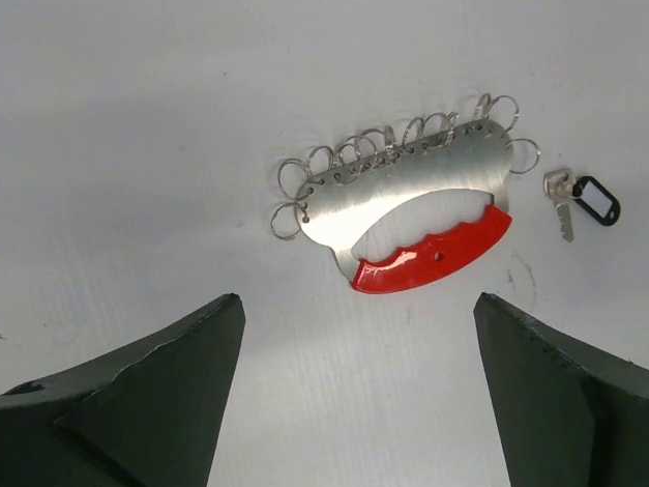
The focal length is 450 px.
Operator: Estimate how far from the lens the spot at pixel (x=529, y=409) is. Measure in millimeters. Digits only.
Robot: 98
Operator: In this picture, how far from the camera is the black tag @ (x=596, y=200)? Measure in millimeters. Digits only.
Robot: 308
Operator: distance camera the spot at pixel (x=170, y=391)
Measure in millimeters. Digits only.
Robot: 97
